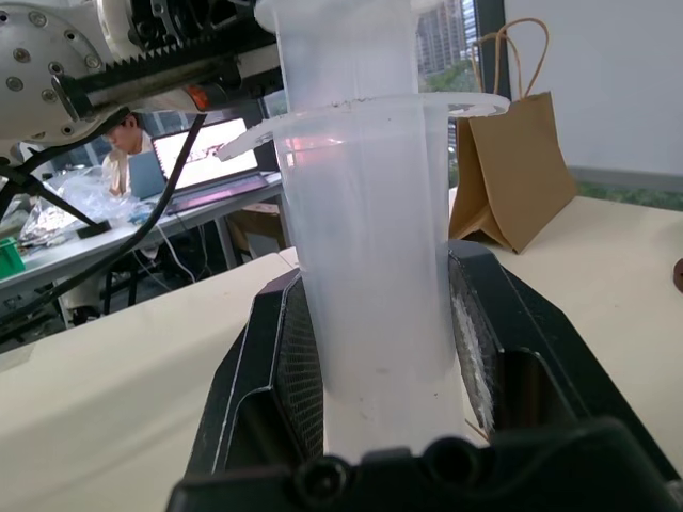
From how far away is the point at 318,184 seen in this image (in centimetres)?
8.1

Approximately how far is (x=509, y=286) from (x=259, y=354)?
4.5 cm

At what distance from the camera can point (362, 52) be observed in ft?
0.262

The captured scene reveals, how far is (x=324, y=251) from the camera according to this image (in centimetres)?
8.5

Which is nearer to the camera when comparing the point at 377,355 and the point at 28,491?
the point at 377,355

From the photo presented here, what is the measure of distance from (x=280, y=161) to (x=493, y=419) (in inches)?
2.36

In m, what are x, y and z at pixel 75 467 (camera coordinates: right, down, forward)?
(-0.191, 0.156, 0.306)

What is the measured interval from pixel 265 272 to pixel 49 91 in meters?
0.470

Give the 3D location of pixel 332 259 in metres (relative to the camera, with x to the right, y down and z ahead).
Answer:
(-0.001, 0.001, 0.085)

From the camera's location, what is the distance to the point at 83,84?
0.355ft

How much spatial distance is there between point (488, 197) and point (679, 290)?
0.193 meters

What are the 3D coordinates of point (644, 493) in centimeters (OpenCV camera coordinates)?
(3.5, 2.7, 4.8)

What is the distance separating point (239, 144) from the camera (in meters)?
0.087

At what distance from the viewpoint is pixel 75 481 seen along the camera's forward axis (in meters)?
0.295

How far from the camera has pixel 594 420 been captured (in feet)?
0.192

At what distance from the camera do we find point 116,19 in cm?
13.7

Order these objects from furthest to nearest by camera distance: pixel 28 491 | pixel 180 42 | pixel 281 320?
pixel 28 491 > pixel 180 42 > pixel 281 320

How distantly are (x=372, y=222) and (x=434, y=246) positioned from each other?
1.4 centimetres

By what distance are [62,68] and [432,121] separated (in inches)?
6.99

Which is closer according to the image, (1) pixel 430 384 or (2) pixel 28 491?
(1) pixel 430 384

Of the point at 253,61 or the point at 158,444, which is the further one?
the point at 158,444

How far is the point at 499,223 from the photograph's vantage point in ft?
1.550

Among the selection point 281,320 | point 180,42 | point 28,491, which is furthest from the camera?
point 28,491
